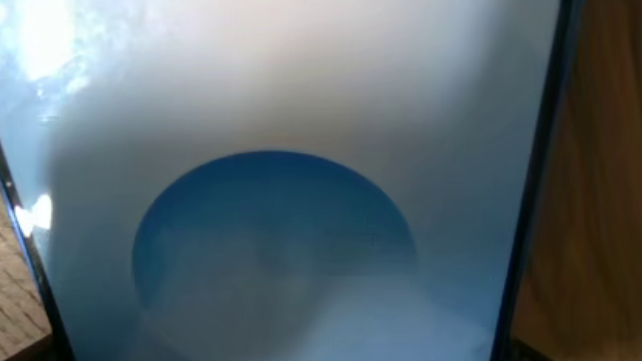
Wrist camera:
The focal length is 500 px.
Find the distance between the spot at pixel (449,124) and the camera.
~70mm
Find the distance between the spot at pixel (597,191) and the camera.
~85mm
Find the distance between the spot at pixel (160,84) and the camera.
~65mm
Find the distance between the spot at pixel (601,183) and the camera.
~85mm
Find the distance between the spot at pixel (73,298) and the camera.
~78mm
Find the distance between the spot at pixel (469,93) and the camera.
~68mm
